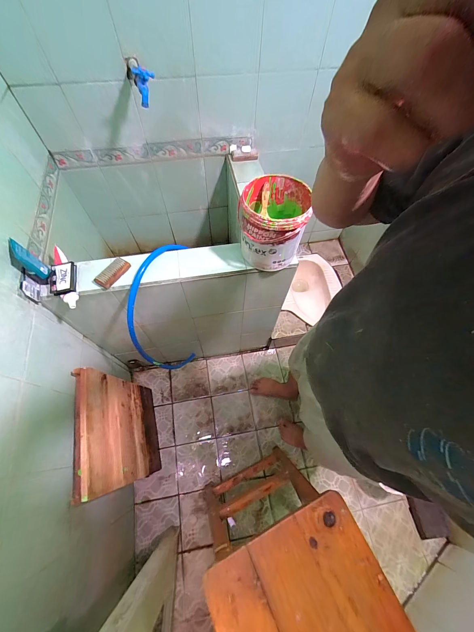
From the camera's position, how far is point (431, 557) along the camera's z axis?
115.4cm

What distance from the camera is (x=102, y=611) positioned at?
2.308ft

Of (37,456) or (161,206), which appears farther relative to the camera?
(161,206)

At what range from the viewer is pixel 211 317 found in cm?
100.7

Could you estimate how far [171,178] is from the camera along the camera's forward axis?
1098 mm

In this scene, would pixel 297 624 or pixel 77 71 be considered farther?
pixel 77 71

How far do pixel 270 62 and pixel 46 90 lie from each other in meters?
0.72

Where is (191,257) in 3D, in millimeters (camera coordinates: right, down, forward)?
(-142, -184, 786)

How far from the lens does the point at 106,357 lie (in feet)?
3.58

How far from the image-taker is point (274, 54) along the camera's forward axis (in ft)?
2.49

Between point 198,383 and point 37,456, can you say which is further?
point 198,383

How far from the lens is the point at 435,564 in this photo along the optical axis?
1.13 meters

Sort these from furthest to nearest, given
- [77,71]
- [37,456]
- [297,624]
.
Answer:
[77,71] → [37,456] → [297,624]

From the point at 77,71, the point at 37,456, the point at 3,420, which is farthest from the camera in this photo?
the point at 77,71

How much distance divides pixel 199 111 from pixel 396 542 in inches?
83.50

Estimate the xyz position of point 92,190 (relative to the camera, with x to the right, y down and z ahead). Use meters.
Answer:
(-0.632, -0.545, 1.097)

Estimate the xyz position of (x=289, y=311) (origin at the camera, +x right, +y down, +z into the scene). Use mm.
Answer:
(296, -26, 1423)

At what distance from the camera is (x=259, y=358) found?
146.1 centimetres

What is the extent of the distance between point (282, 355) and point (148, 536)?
1042 millimetres

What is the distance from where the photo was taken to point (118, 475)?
0.82 metres

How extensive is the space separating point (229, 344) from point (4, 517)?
97.8 centimetres

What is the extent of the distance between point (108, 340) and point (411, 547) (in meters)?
1.68

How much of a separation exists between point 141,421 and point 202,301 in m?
0.64
